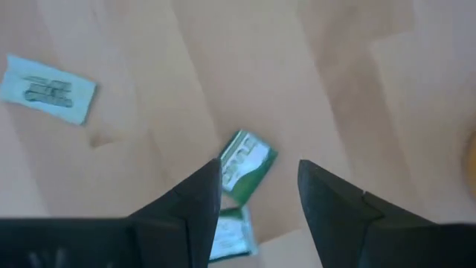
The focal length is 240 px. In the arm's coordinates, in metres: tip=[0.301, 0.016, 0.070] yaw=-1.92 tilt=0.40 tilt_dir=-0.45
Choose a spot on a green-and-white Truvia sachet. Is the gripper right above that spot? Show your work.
Green-and-white Truvia sachet: pixel (248, 155)
Spot straight below the gripper: (247, 161)
Offset right in the image: about 0.002 m
Offset up in the image: about 0.004 m
Image right, in the arm's axes = (cos(yaw), sin(yaw)) = (cos(-1.92), sin(-1.92)) = (-0.342, -0.940)
Image up, in the arm's axes = (-sin(yaw), cos(yaw)) = (0.940, -0.342)
Move = offset right * image right + offset up * image up = 0.002 * (-0.342, -0.940) + 0.004 * (0.940, -0.342) = (0.003, -0.003) m
Target = tip + move = (0.301, 0.016) + (0.003, -0.003) = (0.304, 0.013) m
Length of the move = sqrt(0.003^2 + (-0.003)^2) = 0.004 m
Lined up (within 0.02 m)? 0.004 < 0.02, so yes
